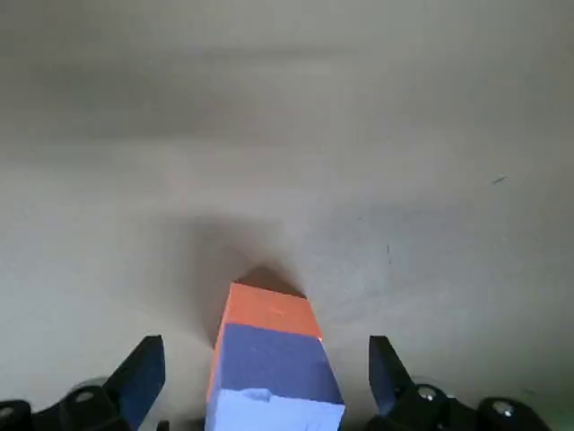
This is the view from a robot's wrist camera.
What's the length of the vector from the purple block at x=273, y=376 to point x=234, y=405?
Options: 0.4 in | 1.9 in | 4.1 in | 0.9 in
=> 0.9 in
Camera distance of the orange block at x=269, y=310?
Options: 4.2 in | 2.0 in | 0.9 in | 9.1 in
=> 9.1 in
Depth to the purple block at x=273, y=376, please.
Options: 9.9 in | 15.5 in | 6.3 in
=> 6.3 in
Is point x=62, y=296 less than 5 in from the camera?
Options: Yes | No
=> No
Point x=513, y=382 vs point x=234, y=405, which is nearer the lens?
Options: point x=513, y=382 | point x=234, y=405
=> point x=234, y=405
